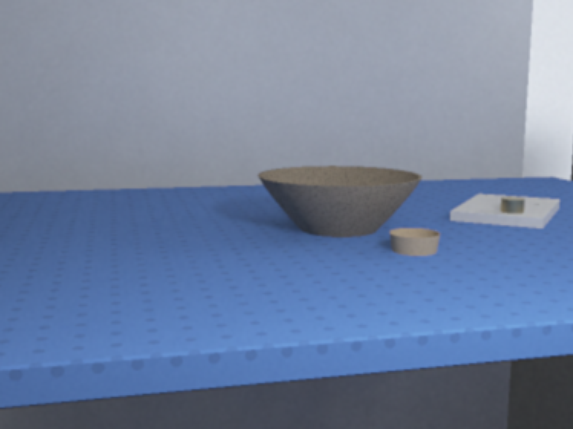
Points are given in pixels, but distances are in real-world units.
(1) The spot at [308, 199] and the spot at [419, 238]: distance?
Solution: 14.0 centimeters
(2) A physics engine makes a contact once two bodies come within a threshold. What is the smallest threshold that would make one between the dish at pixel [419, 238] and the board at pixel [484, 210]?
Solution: 17.5 centimeters
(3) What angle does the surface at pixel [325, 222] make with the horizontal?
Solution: 49°
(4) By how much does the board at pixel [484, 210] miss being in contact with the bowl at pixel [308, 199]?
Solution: 8.6 centimeters
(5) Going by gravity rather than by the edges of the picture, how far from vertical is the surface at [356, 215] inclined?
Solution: 39°
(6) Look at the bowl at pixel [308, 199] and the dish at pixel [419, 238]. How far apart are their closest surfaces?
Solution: 3.8 centimeters
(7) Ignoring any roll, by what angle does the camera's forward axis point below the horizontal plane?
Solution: 10°
